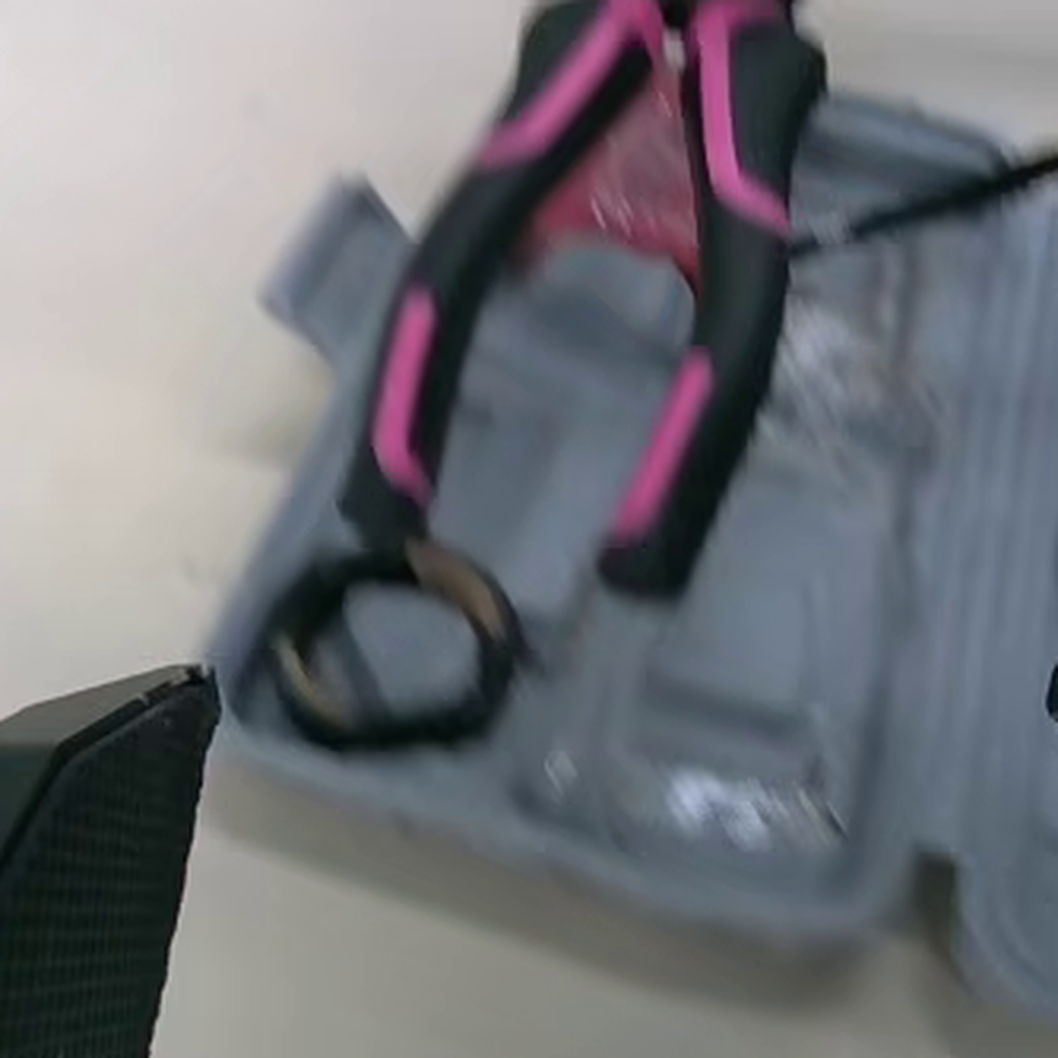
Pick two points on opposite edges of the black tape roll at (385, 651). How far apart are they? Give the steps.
Real span ≈ 4.5 cm
Edge pixels: (274, 673), (517, 627)
Span in pixels = √((517 − 274)² + (673 − 627)²) = 247 px
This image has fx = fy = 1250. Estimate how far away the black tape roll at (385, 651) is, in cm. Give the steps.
Distance from the camera = focal length × real span / span in pixels = 1250 × 4.5 / 247 = 22.8 cm
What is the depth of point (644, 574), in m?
0.173
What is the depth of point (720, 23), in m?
0.210
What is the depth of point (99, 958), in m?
0.077
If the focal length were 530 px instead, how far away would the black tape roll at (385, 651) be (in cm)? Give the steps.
Distance from the camera = focal length × real span / span in pixels = 530 × 4.5 / 247 = 9.7 cm
